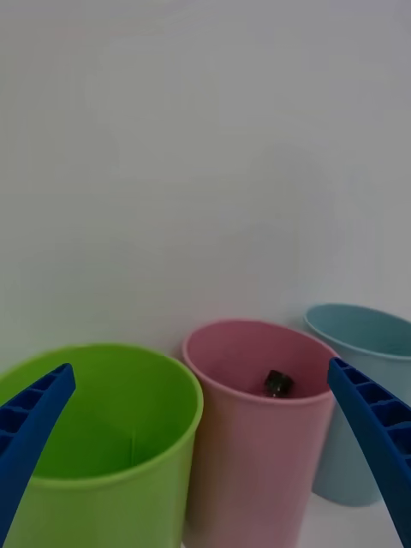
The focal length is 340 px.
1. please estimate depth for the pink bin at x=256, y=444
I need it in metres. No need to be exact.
It's roughly 0.29 m from the lens.
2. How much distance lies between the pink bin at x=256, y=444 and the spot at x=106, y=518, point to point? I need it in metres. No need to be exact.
~0.13 m
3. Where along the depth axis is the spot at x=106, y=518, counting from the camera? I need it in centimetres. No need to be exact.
The spot at x=106, y=518 sits about 20 cm away.
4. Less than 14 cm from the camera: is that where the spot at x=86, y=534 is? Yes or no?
No
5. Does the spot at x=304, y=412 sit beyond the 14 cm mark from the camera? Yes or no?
Yes
